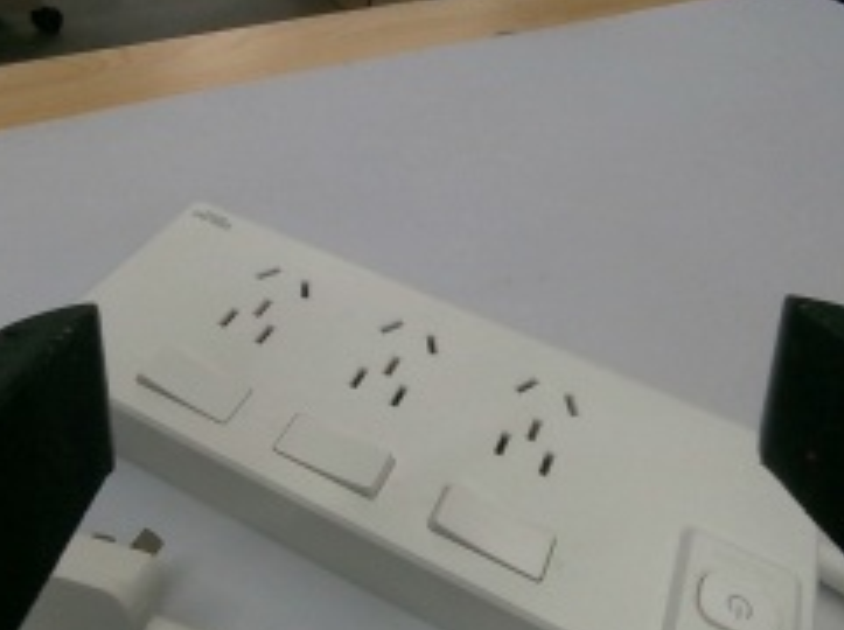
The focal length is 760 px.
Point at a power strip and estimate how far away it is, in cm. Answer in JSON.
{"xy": [513, 491], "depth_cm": 19.5}
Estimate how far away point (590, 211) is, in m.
0.33
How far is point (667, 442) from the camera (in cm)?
21.2
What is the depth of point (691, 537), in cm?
19.0
